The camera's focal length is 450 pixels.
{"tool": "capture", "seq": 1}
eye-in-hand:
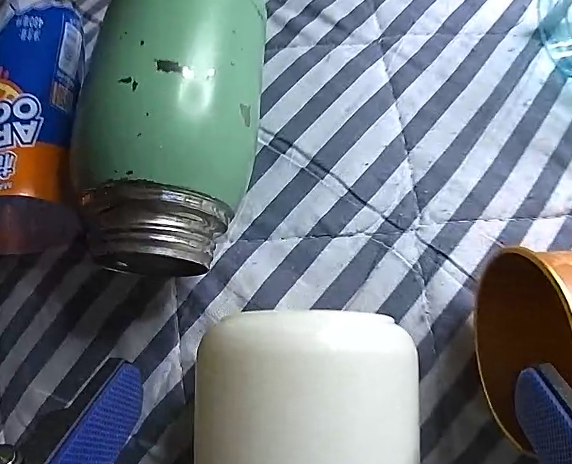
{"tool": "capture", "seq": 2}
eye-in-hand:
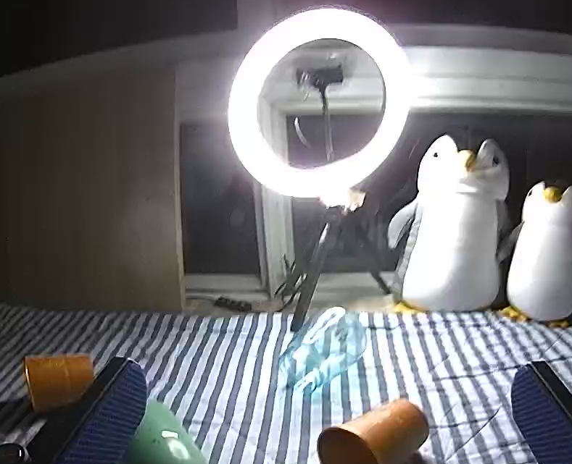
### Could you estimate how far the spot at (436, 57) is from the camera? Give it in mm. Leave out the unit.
608

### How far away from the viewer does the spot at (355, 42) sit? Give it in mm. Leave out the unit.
524

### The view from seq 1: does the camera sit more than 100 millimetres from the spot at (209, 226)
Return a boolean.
True

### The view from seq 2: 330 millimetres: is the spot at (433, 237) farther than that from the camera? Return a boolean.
True

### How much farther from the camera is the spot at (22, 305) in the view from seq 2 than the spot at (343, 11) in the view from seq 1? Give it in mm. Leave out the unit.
509

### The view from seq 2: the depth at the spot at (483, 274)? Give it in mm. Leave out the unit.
610

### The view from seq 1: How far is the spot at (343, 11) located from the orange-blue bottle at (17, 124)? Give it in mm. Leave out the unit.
168

